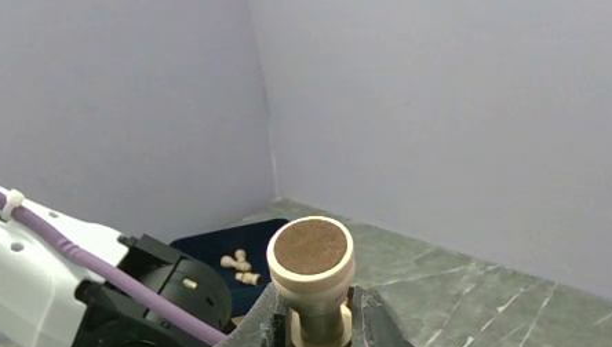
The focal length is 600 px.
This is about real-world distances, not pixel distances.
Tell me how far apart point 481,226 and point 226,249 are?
1.250 feet

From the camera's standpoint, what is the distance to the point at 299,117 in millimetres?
1038

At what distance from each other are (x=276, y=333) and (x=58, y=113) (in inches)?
32.01

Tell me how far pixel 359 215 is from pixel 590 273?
0.39 metres

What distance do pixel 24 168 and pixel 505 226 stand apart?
0.65m

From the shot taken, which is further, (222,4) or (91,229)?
(222,4)

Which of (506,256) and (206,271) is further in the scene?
(506,256)

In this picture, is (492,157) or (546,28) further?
(492,157)

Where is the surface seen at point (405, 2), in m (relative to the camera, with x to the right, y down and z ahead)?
(0.134, -0.226, 0.807)

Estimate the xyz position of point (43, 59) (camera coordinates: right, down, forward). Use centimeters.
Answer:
(-34.0, -14.6, 82.0)

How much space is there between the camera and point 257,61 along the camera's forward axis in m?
1.07

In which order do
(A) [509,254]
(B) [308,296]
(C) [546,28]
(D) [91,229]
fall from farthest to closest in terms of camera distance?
(A) [509,254], (C) [546,28], (D) [91,229], (B) [308,296]

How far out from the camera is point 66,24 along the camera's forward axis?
834mm

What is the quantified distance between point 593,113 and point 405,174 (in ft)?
1.00

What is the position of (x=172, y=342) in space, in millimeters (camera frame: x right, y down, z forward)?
(-62, 80, 281)

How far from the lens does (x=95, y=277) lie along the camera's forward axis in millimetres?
296

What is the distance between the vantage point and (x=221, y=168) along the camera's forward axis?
1.05 metres

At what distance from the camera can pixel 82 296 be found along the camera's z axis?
287mm

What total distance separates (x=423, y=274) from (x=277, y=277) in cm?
72.8

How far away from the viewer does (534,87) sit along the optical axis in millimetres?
709

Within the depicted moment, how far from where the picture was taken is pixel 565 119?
691mm

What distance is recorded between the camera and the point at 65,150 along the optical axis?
85.7 centimetres

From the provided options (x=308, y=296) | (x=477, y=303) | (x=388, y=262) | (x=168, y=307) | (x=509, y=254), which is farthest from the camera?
(x=388, y=262)
